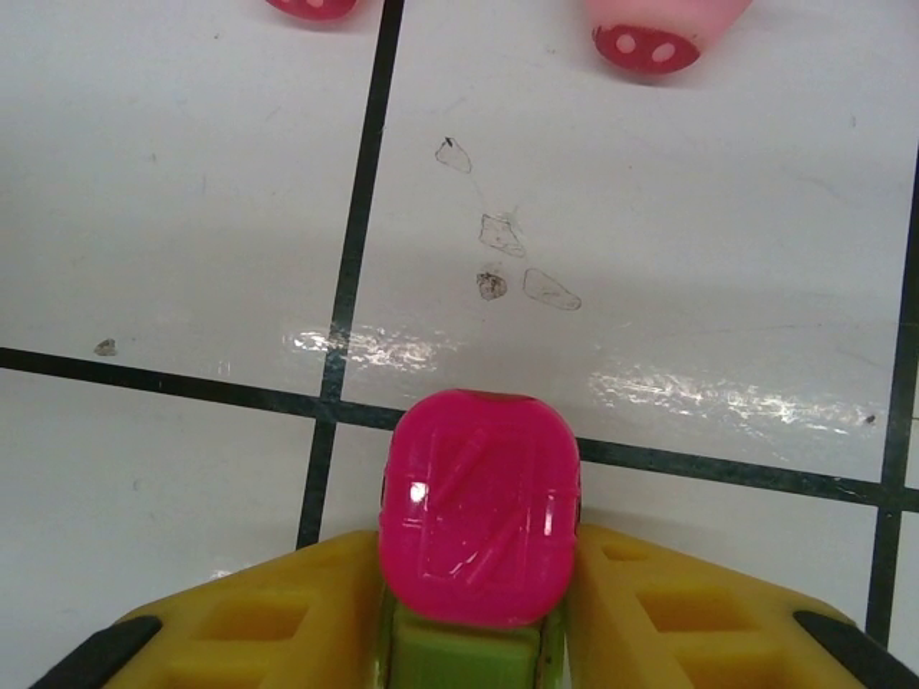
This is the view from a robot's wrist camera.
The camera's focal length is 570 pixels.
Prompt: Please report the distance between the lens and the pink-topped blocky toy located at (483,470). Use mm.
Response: 68

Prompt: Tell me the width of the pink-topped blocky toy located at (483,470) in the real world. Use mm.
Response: 24

